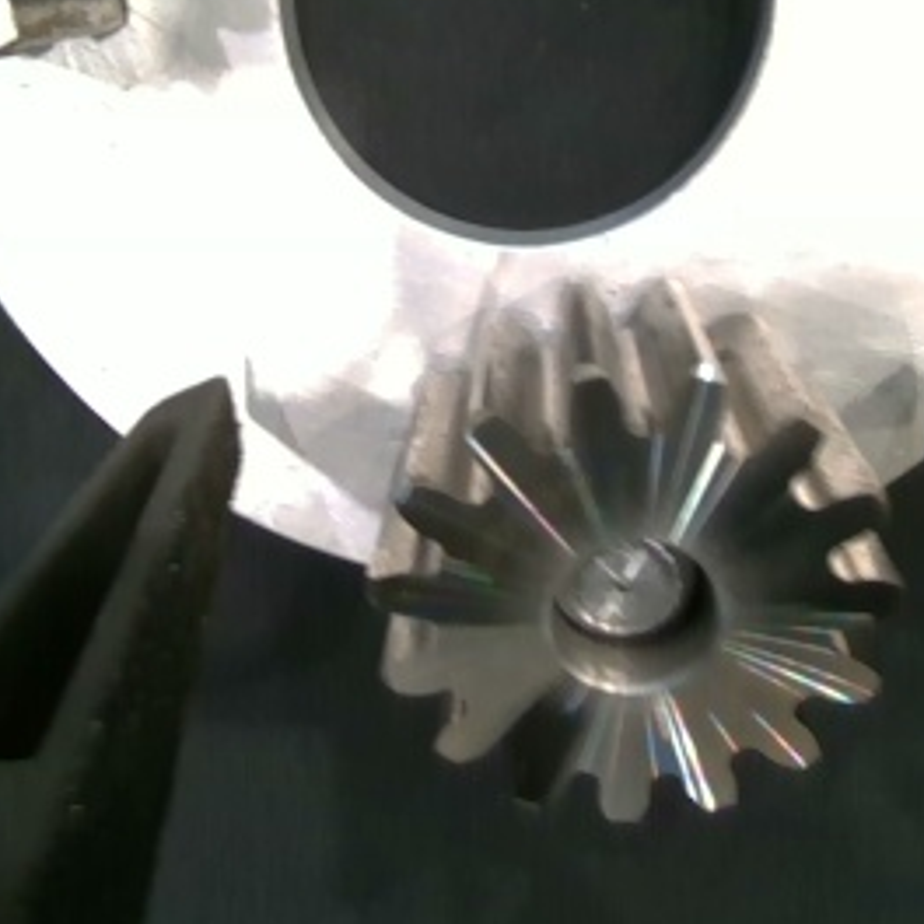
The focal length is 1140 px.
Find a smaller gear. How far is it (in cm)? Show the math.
Location: (631, 568)
Endpoints: (401, 484), (866, 616)
Span in the image = √((866 − 401)² + (616 − 484)²) = 483 px
True span ≈ 4.5 cm
Distance from the camera = focal length × true span / span in the image = 1140 × 4.5 / 483 = 10.6 cm
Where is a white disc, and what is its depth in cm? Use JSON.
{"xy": [911, 197], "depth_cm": 12.1}
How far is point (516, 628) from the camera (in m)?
0.109
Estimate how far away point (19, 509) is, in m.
0.149
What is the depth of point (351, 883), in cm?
17.2
